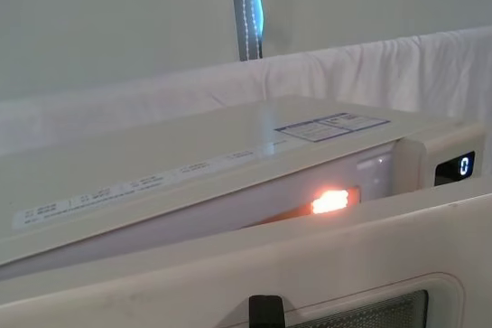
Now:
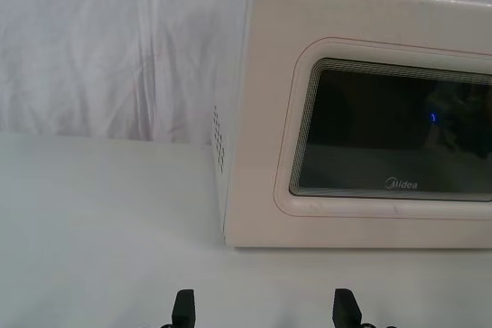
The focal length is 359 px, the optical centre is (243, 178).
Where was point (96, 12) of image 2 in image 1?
out of view
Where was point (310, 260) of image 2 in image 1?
out of view
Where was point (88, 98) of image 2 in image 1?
out of view
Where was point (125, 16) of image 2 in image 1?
out of view
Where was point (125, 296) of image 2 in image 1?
out of view
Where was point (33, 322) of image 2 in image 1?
out of view
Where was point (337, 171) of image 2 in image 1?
out of view
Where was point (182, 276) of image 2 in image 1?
out of view
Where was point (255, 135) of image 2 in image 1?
out of view
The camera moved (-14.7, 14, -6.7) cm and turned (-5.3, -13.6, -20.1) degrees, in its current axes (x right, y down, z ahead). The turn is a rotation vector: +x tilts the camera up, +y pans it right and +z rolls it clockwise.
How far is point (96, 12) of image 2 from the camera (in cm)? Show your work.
In image 1: out of view, so can't triangulate
Depth by eye ≈ 56.8 cm
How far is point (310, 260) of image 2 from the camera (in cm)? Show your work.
In image 1: out of view, so can't triangulate
Depth by eye ≈ 36.3 cm
